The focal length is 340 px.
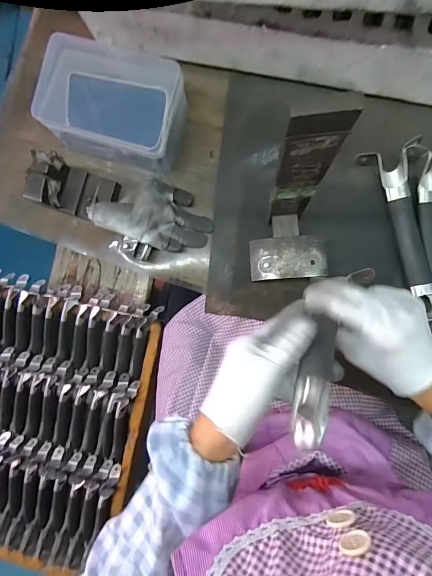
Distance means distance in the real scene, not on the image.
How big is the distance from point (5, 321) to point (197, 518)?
2.243ft

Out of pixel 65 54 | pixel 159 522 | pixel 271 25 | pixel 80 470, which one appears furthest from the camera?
pixel 80 470

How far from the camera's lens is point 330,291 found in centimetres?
32.1

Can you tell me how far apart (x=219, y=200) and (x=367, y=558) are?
0.41 m

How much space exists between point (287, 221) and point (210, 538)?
317 mm

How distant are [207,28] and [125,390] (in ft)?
2.06

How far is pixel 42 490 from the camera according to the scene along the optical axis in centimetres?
71.2

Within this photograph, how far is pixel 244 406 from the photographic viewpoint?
0.28 m

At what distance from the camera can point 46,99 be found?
0.45m

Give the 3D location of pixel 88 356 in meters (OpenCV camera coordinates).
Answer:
(-0.278, 0.149, 0.748)

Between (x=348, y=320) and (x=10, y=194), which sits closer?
(x=348, y=320)

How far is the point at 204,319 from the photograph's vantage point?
0.59m

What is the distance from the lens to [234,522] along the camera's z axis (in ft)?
0.84

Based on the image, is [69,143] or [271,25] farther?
[69,143]

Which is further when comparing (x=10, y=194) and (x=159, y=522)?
(x=10, y=194)

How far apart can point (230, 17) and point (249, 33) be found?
29 millimetres

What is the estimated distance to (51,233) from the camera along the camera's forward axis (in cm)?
50.9

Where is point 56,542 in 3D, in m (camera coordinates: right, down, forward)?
(-0.331, 0.527, 0.712)

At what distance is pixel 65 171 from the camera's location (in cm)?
47.3

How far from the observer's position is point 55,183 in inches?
18.01

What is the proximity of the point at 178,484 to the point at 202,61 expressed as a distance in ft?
1.68

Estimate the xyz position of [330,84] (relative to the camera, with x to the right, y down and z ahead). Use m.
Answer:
(0.152, -0.270, 0.455)

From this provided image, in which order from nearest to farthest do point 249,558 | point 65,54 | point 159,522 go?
1. point 249,558
2. point 159,522
3. point 65,54
